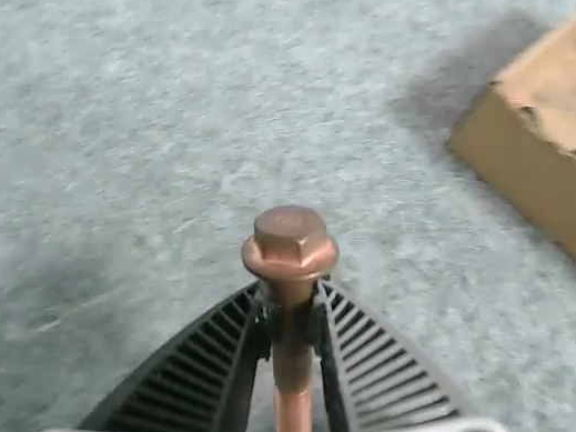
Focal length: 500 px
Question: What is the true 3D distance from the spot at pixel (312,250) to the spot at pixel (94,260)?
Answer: My estimate is 13.7 centimeters.

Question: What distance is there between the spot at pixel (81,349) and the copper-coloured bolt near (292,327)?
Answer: The distance is about 11.3 centimeters.

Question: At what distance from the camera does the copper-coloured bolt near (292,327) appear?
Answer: The copper-coloured bolt near (292,327) sits about 11.5 centimeters away.

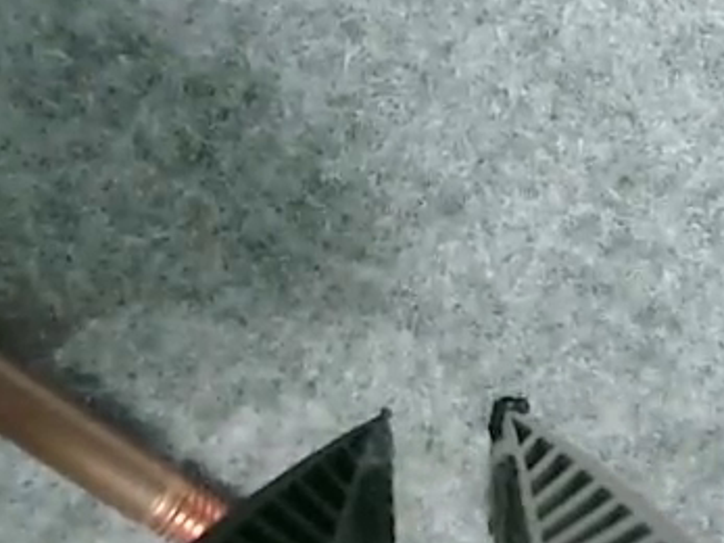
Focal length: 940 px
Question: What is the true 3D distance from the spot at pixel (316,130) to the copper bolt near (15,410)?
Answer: My estimate is 6.3 centimeters.

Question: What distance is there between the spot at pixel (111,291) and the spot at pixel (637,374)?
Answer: The distance is about 9.1 centimeters.

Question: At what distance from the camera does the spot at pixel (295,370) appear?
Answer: The spot at pixel (295,370) sits about 15.3 centimeters away.

